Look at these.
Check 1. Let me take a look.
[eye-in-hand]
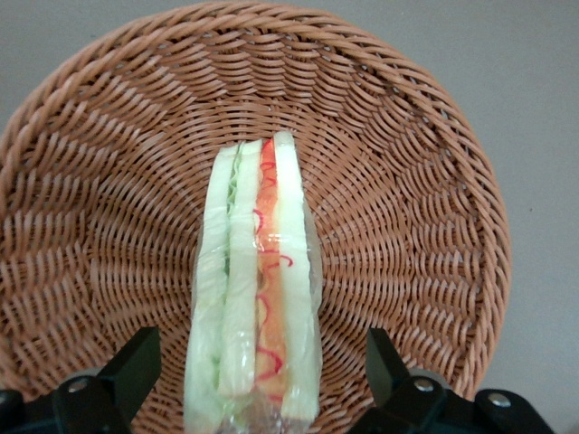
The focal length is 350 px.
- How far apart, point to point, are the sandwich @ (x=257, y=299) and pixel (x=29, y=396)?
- Around 16.2 cm, point to point.
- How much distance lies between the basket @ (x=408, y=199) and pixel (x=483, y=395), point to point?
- The distance is about 14.8 cm.
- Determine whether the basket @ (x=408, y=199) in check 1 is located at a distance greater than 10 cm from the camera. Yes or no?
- Yes
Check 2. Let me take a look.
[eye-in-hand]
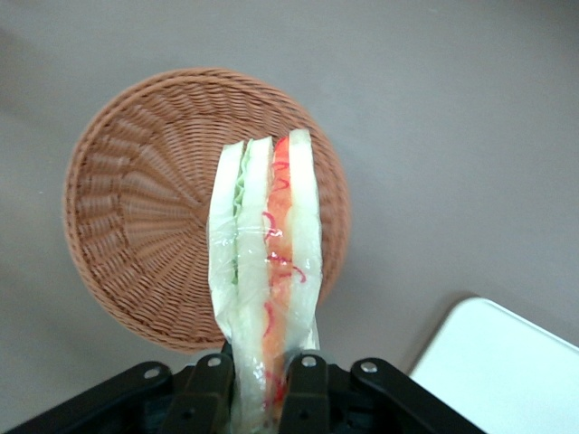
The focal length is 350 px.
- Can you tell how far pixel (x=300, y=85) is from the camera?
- Approximately 38.3 cm.
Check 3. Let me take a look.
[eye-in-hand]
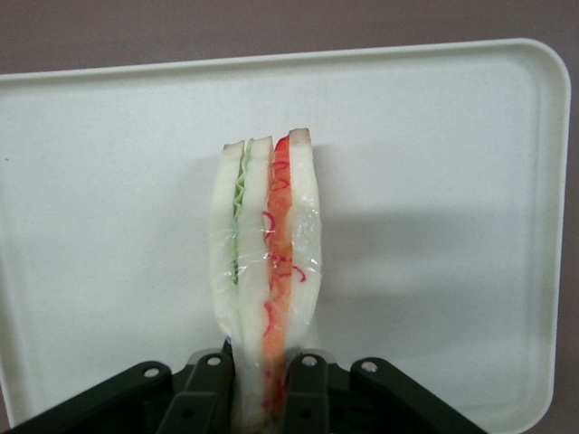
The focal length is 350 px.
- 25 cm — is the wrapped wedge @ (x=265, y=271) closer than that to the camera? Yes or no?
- Yes
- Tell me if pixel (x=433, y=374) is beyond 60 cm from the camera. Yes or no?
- No
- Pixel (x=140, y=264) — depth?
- 23.6 cm from the camera.
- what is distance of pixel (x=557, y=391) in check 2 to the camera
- The depth is 42.0 cm.
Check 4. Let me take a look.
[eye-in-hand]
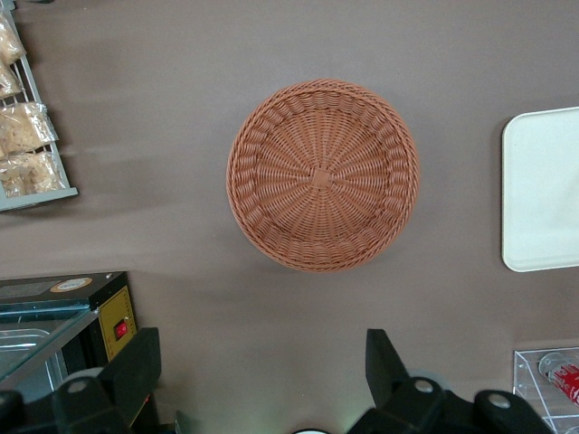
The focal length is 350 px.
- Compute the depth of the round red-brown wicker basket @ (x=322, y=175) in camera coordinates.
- That's 57.4 cm.
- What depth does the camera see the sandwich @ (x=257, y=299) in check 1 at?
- I'd estimate 13.3 cm.
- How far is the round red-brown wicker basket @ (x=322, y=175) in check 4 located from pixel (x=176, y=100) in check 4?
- Close to 26.7 cm.
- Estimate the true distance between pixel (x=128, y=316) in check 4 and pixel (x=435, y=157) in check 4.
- About 59.5 cm, straight-line.
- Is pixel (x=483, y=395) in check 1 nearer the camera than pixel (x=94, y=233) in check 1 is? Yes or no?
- Yes
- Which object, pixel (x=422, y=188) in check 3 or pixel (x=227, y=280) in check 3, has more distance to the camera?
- Pixel (x=422, y=188) in check 3 is further.
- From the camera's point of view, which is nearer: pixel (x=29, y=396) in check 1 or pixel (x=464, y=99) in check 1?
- Pixel (x=29, y=396) in check 1 is the nearer one.
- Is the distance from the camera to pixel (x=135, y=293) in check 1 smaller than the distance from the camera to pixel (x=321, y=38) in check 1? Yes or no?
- No
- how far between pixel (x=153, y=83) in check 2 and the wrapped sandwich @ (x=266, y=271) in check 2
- 27.7 cm or so.
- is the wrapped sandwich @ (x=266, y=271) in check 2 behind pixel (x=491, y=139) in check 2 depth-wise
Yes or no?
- No
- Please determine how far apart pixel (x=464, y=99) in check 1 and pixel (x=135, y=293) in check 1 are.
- About 25.8 cm, straight-line.
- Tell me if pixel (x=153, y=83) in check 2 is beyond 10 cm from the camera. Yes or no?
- Yes
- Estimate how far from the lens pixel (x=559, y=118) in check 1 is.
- I'd estimate 24.6 cm.
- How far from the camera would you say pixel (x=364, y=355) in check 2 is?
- Pixel (x=364, y=355) in check 2 sits about 42.5 cm away.
